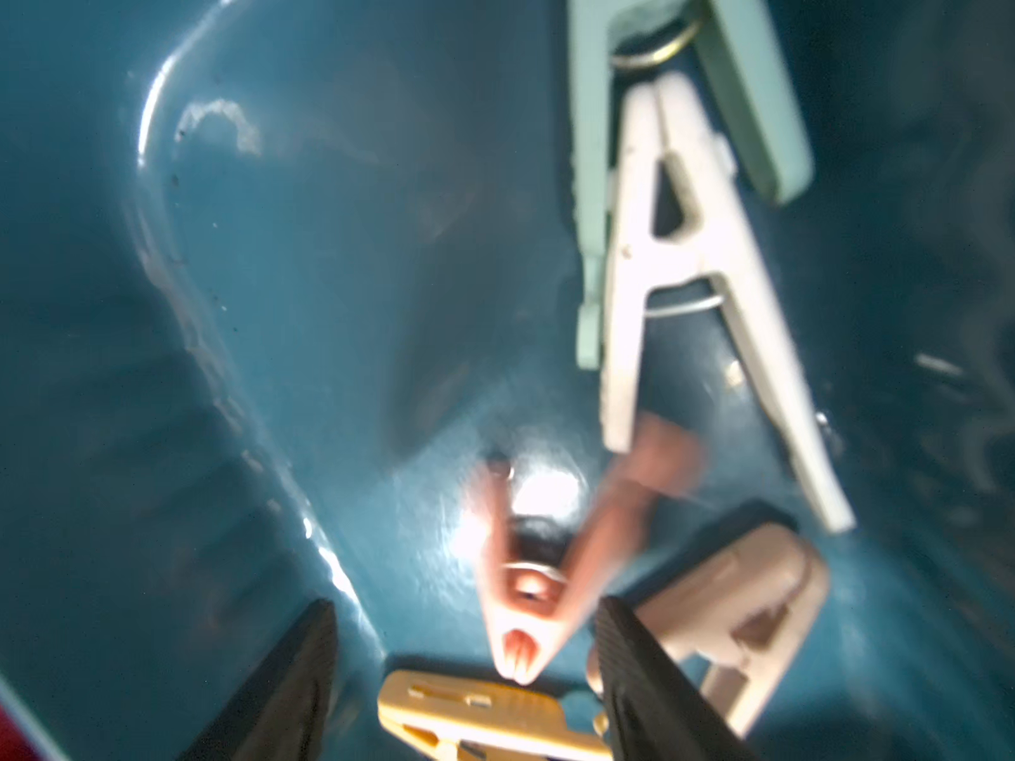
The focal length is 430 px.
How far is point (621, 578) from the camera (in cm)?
10.6
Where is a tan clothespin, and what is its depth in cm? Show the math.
Position in the image: (739, 611)
Edge pixels: (707, 657), (821, 560)
Size in the image = √((821 - 707)² + (657 - 560)²) = 150 px
Physical size ≈ 3.0 cm
Distance = focal length × physical size / size in the image = 430 × 3.0 / 150 = 8.6 cm
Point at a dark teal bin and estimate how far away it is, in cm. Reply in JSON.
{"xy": [224, 289], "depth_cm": 11.0}
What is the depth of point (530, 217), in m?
0.084
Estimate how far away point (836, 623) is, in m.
0.093
